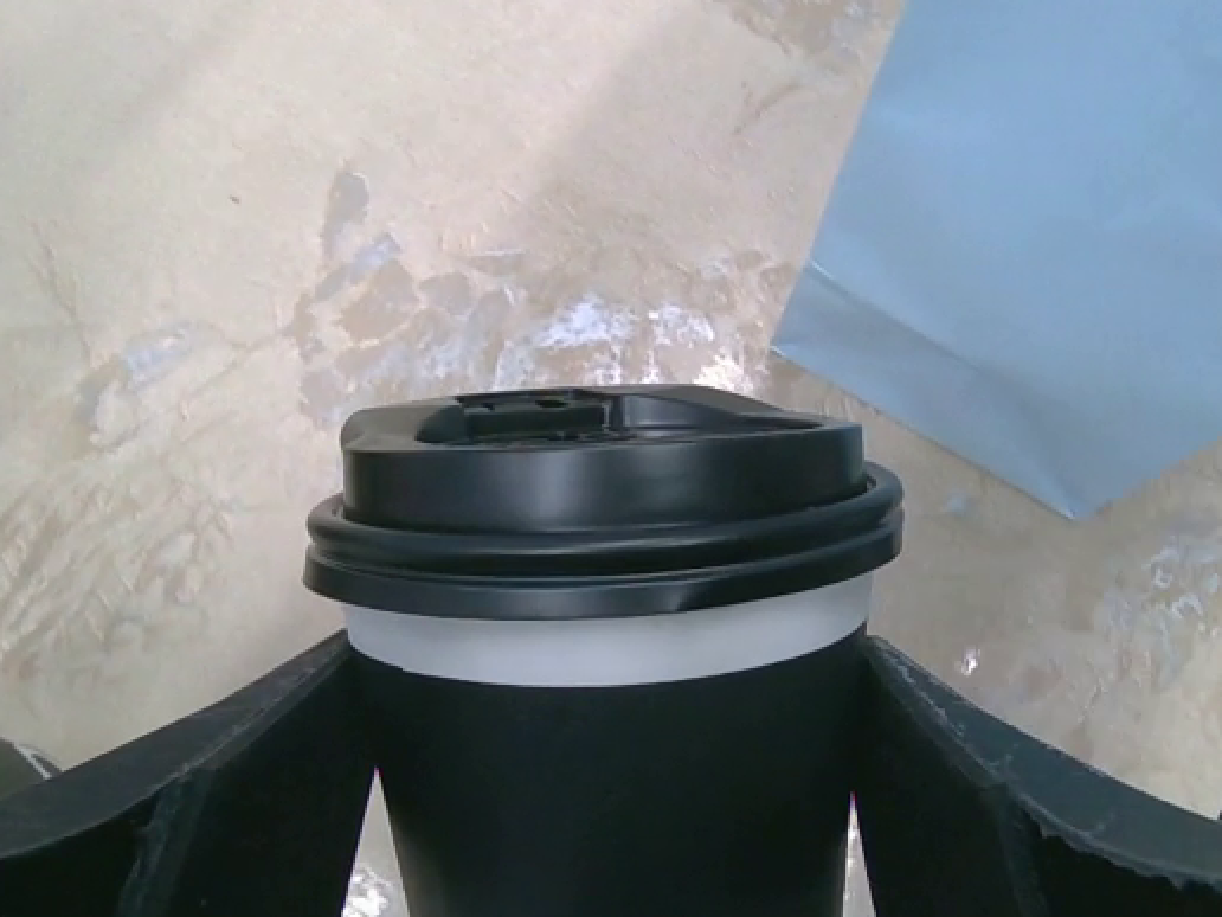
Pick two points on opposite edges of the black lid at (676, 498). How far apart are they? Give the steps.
True size ≈ 7.9 cm
Edge pixels: (313, 513), (897, 490)
Apparent size = √((897 − 313)² + (513 − 490)²) = 584 px
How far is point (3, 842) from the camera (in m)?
0.069
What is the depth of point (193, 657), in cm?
25.8
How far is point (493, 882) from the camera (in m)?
0.112
